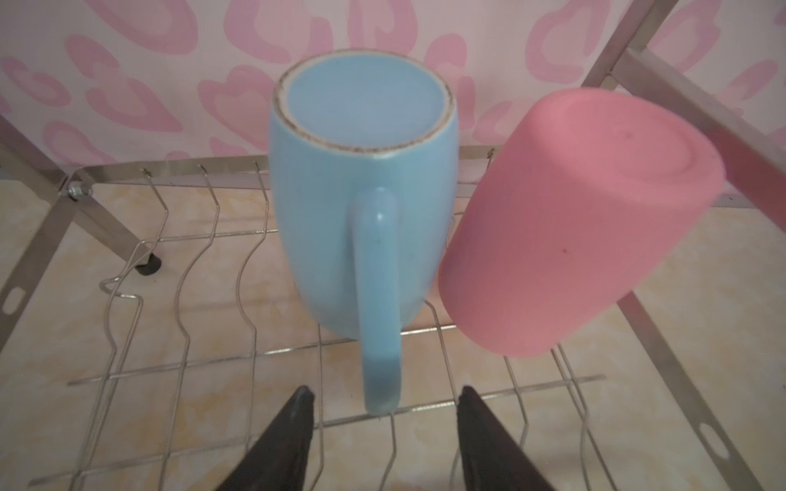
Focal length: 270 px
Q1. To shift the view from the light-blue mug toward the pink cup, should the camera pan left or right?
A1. Right

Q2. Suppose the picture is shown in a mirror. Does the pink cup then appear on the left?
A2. Yes

